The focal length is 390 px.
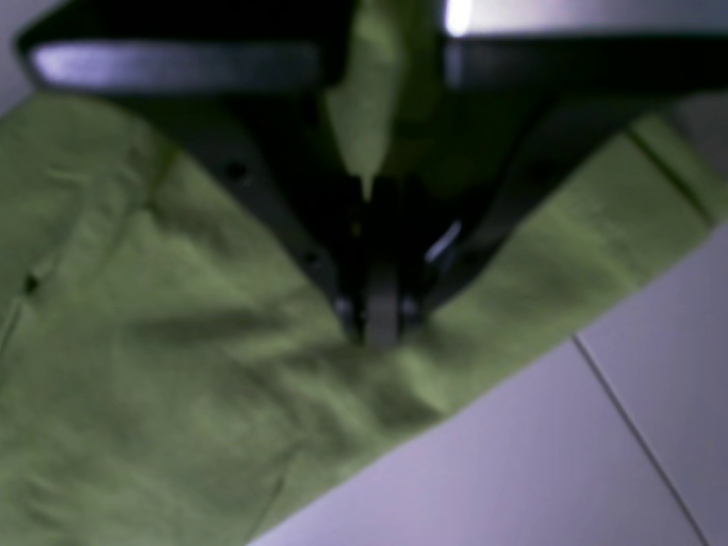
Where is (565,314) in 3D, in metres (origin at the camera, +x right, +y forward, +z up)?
(0.057, 0.108, -0.012)

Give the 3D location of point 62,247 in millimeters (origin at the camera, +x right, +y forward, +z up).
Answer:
(-93, 132, 8)

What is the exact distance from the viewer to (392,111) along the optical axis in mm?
111

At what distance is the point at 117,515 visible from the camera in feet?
0.466

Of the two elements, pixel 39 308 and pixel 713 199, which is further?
pixel 39 308

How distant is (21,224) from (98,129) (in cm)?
4.0

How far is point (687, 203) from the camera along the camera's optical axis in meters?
0.100

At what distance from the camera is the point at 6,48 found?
0.445 feet

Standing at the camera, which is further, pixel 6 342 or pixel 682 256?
pixel 6 342

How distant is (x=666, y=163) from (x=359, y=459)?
121 millimetres

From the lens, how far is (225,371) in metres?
0.130

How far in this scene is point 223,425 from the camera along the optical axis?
0.131 metres

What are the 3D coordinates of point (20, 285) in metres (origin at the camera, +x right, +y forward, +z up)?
(-0.110, 0.138, -0.004)

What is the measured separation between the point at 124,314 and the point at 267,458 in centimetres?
6.5

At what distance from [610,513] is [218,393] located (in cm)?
12.2

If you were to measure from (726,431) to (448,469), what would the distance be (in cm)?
7.6

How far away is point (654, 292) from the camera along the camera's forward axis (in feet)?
0.342

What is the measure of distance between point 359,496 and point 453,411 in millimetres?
41

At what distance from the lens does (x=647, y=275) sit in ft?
0.338

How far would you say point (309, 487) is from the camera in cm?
12.9
